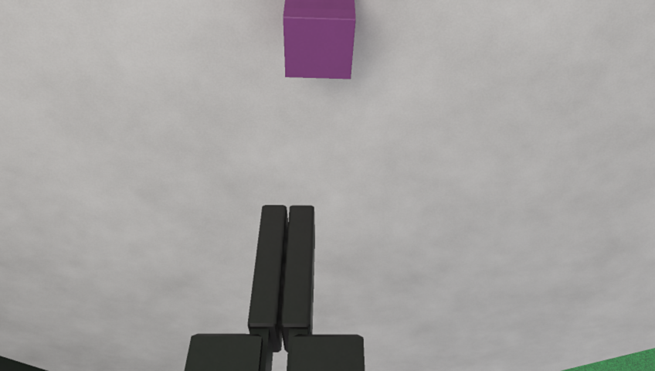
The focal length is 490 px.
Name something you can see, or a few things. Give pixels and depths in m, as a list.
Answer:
- block (319, 38): 0.188 m

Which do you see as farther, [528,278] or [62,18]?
[528,278]

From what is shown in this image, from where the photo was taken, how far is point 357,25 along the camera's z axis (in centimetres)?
21.4

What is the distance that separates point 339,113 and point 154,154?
0.107 m

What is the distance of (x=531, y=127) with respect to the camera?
25.7cm

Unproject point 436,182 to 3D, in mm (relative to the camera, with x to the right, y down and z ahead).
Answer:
(64, -2, 290)

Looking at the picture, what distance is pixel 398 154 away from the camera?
27.2 cm

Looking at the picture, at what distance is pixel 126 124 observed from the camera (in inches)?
10.09

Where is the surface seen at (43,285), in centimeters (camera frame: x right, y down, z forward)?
(-22.0, 7.8, 37.9)

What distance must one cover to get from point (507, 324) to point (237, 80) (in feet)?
1.066

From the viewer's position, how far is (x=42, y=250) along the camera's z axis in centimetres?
34.3

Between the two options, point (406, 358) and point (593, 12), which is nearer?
point (593, 12)

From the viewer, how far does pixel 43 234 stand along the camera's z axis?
329 mm

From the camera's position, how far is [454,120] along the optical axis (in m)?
0.254

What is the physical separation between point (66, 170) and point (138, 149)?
0.163 feet

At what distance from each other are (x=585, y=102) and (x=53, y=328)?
0.451 m

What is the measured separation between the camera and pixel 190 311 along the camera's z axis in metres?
0.411

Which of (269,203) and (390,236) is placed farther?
(390,236)
